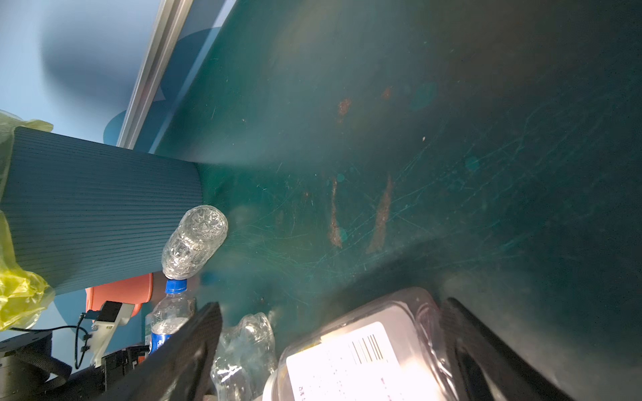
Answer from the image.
* **point x=353, y=325 depth from viewpoint:** 13.6 centimetres
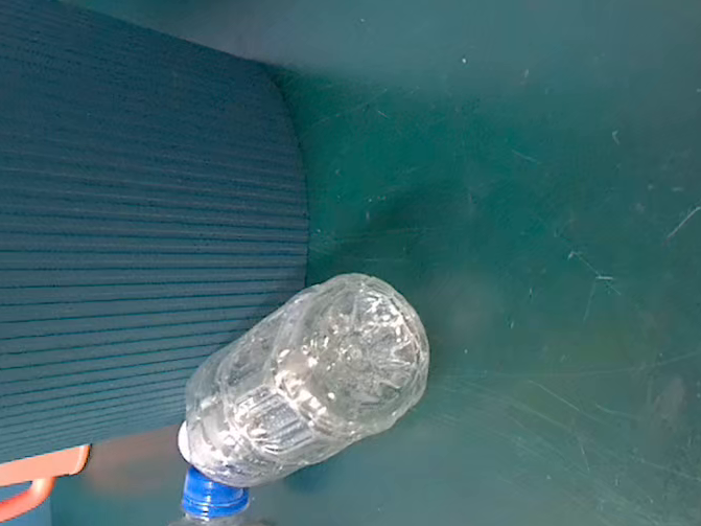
* **point x=255, y=224 depth from viewpoint:** 38.0 centimetres
